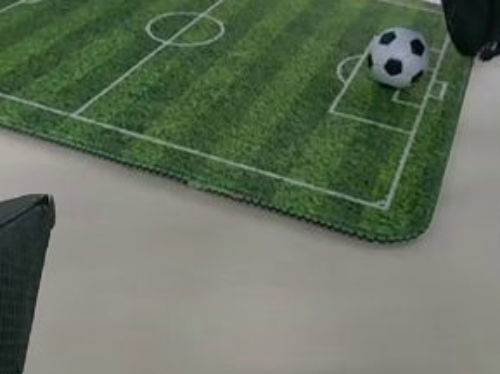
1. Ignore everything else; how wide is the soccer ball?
About 2.1 cm.
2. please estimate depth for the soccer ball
Close to 24.3 cm.
